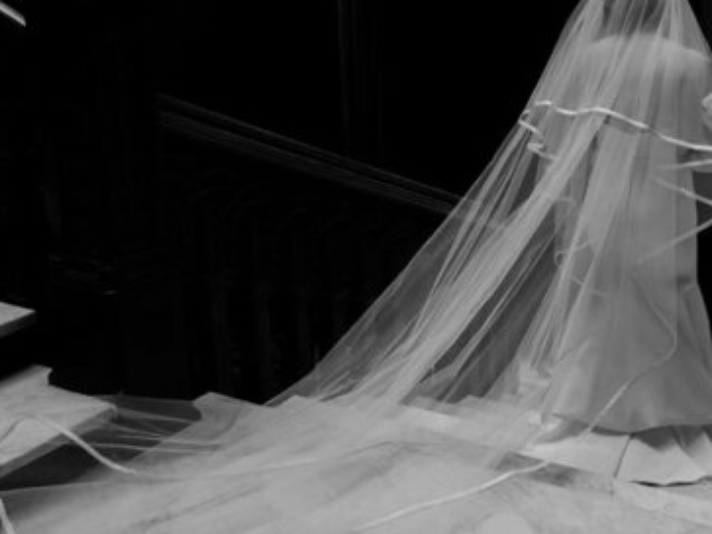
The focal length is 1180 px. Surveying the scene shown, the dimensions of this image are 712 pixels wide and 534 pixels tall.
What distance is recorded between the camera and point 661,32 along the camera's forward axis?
3.39 m

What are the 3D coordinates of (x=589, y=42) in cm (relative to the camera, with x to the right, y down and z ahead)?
(70, -67, 347)

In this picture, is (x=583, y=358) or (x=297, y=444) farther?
(x=583, y=358)

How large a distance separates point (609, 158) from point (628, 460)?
91 centimetres

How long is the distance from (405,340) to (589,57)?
1.01 m

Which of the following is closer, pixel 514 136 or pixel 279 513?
pixel 279 513

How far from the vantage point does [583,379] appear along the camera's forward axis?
3.55 metres

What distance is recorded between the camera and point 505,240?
3461mm

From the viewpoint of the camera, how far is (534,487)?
277 centimetres

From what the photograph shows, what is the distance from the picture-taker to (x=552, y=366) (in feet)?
11.8

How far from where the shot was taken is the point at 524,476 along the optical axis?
285 cm

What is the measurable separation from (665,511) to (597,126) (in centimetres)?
119

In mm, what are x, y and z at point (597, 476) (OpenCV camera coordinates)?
(621, 536, 3024)

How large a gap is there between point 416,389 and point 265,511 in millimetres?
837

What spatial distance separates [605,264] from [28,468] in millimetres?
1781

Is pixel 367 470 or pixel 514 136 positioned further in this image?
pixel 514 136

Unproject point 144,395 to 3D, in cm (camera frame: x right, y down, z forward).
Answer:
(-52, 32, 296)

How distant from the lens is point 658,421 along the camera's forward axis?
355 cm

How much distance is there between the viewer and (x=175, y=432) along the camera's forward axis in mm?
2929

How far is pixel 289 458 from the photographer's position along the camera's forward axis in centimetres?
280

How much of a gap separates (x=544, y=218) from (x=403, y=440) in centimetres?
88
